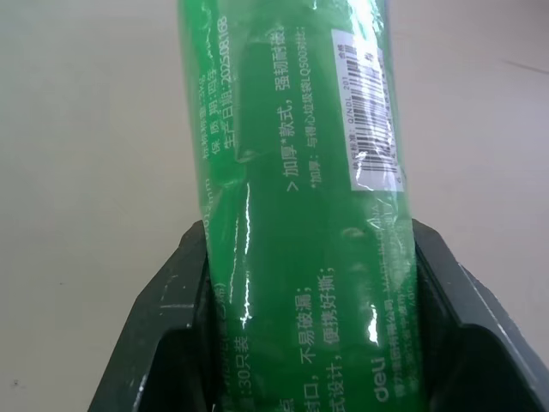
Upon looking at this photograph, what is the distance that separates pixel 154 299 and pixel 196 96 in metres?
0.04

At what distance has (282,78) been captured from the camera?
6.3cm

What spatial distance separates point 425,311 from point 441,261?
0.035 feet

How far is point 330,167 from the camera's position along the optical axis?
0.06 metres

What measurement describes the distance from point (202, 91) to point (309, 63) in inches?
0.88

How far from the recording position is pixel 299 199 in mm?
61

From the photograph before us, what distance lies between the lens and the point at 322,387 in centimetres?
5.8

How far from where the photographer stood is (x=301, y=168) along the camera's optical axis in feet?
0.20

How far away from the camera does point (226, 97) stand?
0.07 m

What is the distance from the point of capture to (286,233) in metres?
0.06

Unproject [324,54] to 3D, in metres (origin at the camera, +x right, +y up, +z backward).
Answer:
(0.010, 0.029, -0.064)

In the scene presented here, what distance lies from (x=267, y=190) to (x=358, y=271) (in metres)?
0.02

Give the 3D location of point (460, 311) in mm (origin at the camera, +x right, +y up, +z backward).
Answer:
(31, -18, -57)

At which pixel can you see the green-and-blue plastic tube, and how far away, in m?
[300, 171], 0.061 m

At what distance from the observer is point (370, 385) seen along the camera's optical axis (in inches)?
2.31
